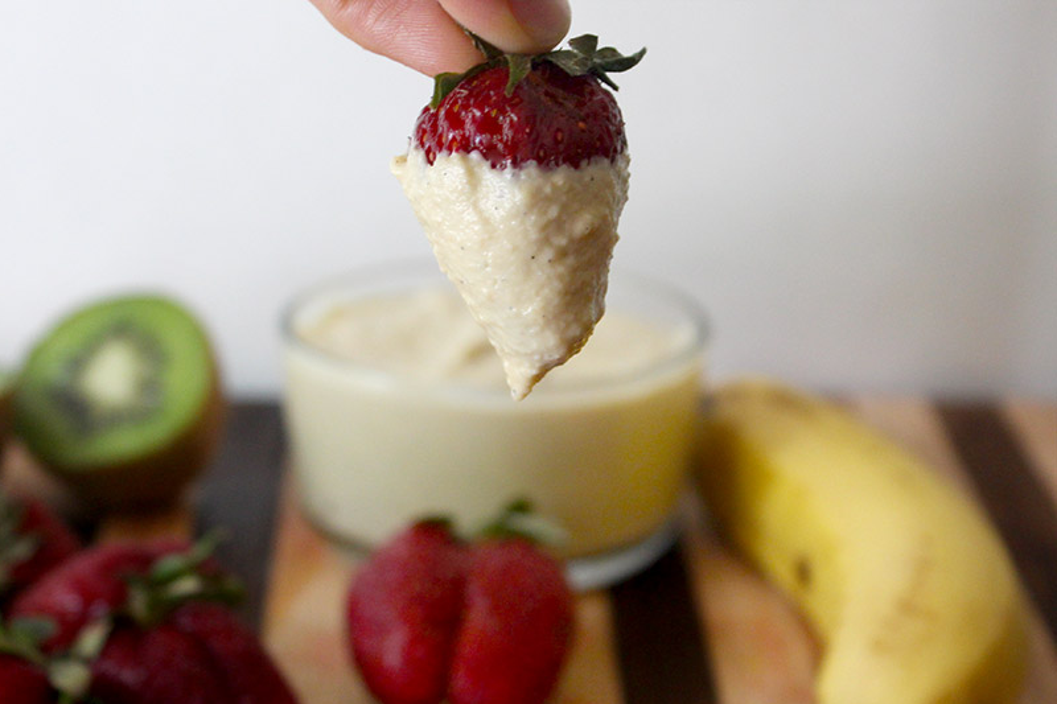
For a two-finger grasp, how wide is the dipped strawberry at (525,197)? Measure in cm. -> 3.6 centimeters
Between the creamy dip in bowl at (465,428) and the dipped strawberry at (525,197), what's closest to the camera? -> the dipped strawberry
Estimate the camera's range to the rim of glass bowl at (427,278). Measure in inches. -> 19.8 inches
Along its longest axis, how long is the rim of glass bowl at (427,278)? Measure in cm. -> 10.9 centimeters
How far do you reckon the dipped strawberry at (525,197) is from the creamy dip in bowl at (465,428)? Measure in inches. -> 5.5 inches
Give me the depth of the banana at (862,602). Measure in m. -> 0.414 meters
